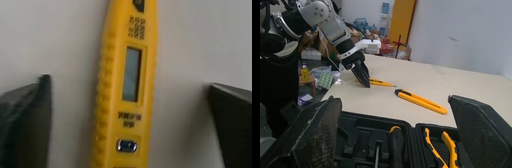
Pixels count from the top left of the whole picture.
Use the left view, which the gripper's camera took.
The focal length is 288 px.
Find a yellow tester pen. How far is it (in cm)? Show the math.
Position in the image: (126, 97)
Opposite edges: (100, 69), (154, 74)
Size in pixels = sqrt((154 - 100)^2 + (74 - 69)^2) = 54 px
Actual size ≈ 1.8 cm
Depth = focal length * actual size / size in pixels = 288 * 1.8 / 54 = 9.6 cm
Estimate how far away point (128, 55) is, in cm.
9.1
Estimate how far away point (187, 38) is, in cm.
10.0
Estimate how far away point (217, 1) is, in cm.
10.2
